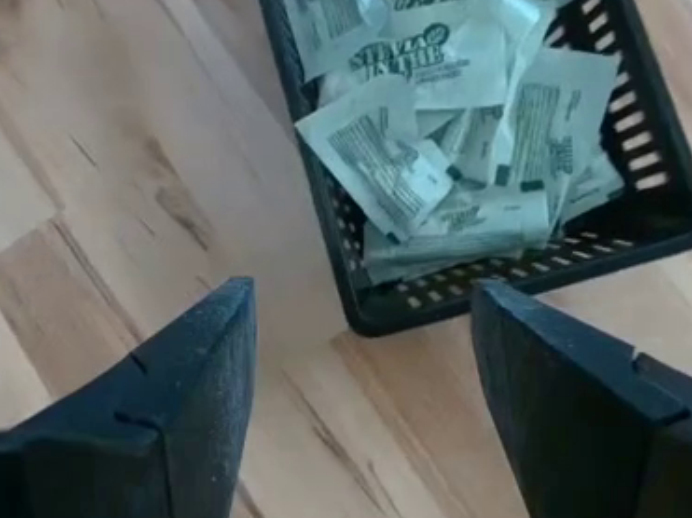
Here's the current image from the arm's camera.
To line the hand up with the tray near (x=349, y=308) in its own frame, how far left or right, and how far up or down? 0.1 cm left, 3.7 cm down
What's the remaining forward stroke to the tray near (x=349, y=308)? 5.9 cm
